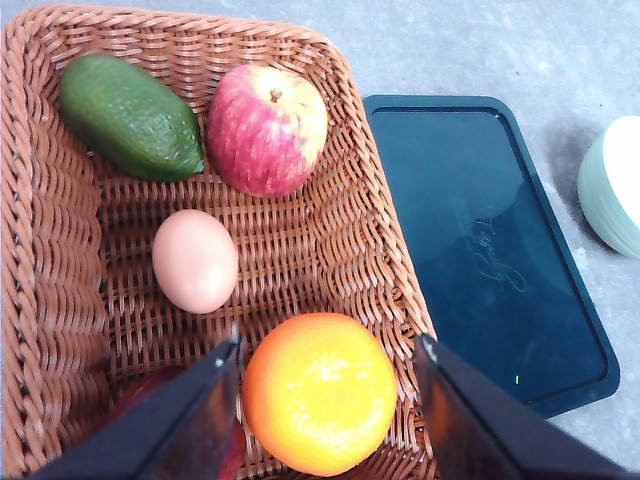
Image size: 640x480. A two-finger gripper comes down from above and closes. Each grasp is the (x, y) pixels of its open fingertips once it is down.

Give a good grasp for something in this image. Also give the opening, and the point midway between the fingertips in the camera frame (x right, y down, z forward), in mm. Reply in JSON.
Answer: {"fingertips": [[134, 289], [246, 255]], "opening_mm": 66, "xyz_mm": [-81, 19, 264]}

